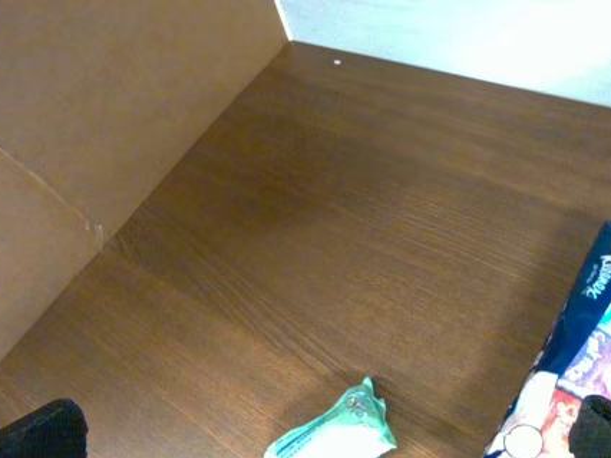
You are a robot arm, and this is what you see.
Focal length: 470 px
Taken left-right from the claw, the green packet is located 17 mm left.
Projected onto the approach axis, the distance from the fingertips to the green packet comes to 196 mm.
